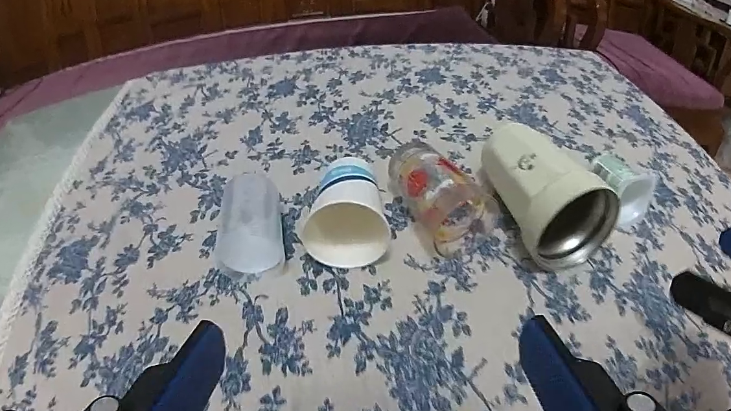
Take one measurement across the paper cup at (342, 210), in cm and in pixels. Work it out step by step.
True size ≈ 6.4 cm
Opposite edges: (315, 199), (390, 232)
Apparent size = √((390 - 315)² + (232 - 199)²) = 82 px
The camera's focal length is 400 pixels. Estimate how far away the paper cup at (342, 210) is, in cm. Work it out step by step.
Distance = focal length × true size / apparent size = 400 × 6.4 / 82 = 31.2 cm
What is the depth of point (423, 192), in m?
0.34
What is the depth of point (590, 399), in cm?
7.3
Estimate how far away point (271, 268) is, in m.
0.34
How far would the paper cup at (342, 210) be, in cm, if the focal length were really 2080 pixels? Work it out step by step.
Distance = focal length × true size / apparent size = 2080 × 6.4 / 82 = 162.3 cm
